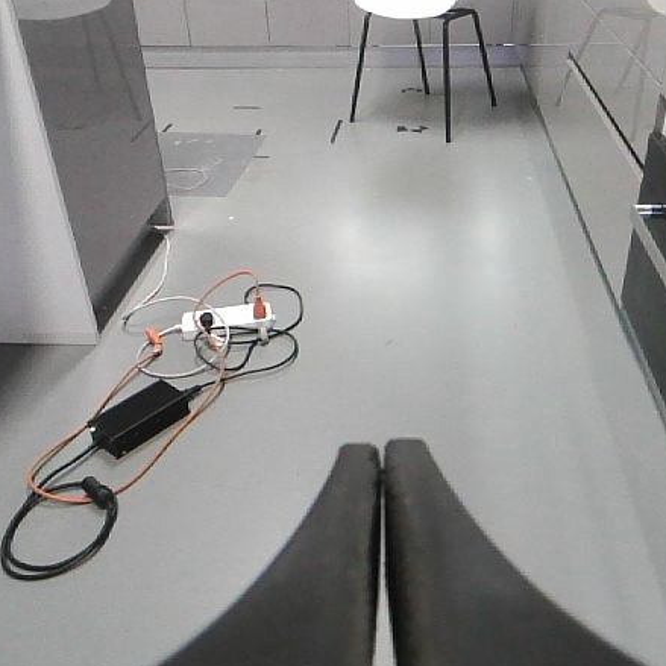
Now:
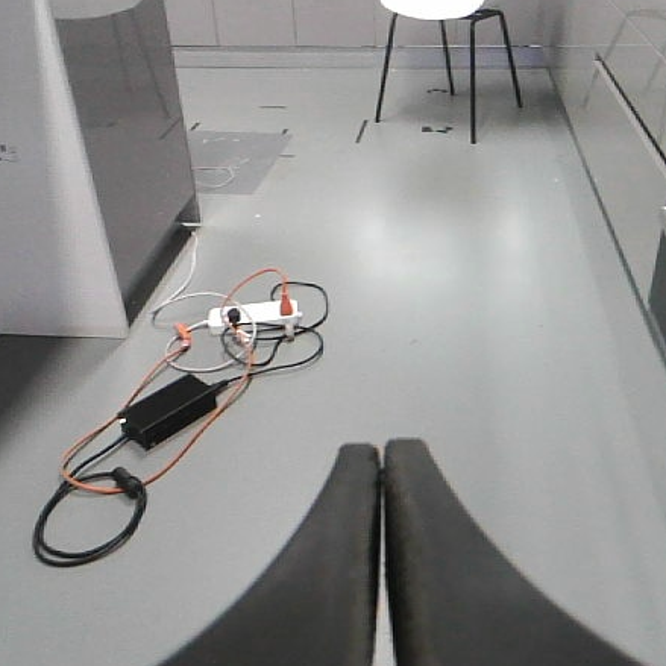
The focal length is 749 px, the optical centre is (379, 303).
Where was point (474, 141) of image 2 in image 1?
[448, 140]
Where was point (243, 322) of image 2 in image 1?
[216, 326]
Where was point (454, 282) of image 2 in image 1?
[429, 283]
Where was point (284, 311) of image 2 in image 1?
[258, 314]
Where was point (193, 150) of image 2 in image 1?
[165, 152]
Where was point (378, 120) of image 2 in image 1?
[353, 120]
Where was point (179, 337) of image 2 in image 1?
[151, 342]
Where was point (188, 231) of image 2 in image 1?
[161, 234]
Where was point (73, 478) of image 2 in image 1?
[42, 489]
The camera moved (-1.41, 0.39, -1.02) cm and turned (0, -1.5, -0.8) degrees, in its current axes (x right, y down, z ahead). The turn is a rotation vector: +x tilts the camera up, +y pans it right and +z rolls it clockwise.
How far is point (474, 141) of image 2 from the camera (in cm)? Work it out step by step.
Match in image 1: (448, 140)
Lens distortion: small
Corrected for the turn = (448, 140) rotated by (0, 1.5, 0.8) degrees = (470, 141)
Shift in x = 470 - 474 = -4 px, too small to triangulate
Depth by eye: about 292.5 cm
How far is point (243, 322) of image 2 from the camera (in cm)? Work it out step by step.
Match in image 1: (216, 326)
Lens distortion: small
Corrected for the turn = (216, 326) rotated by (0, 1.5, 0.8) degrees = (236, 324)
Shift in x = 236 - 243 = -7 px, too small to triangulate
Depth by eye: about 181.3 cm
